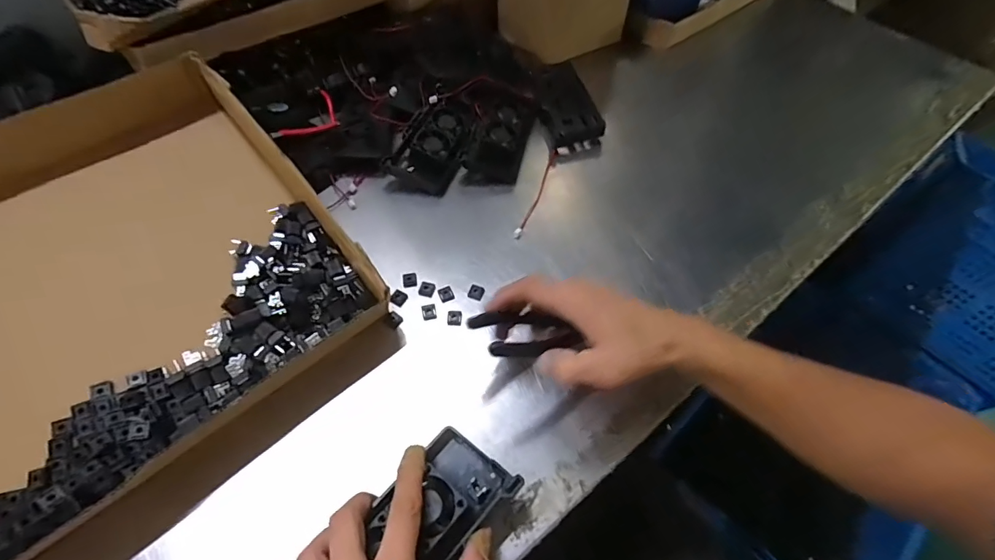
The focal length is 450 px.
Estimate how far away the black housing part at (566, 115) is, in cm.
58.0
